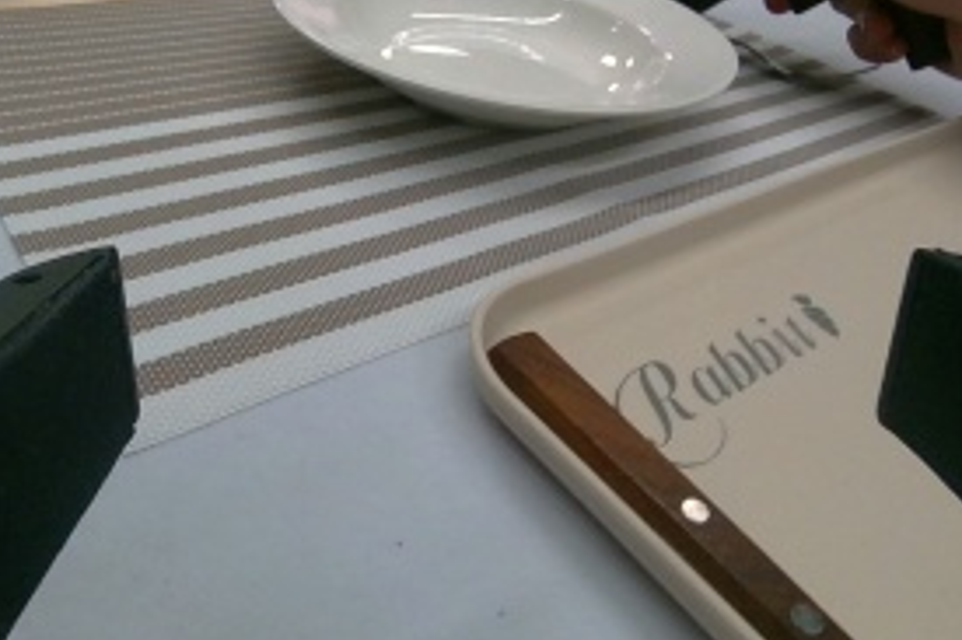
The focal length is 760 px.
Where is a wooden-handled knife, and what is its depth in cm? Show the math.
Location: (666, 498)
Edges: (655, 530), (695, 490)
Apparent span = √((695 - 655)² + (530 - 490)²) = 57 px
Physical span ≈ 1.3 cm
Distance from the camera = focal length × physical span / apparent span = 760 × 1.3 / 57 = 17.3 cm
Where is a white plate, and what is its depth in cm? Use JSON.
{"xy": [508, 19], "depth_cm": 41.2}
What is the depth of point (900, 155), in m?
0.340
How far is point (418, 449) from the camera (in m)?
0.180
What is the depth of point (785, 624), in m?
0.141
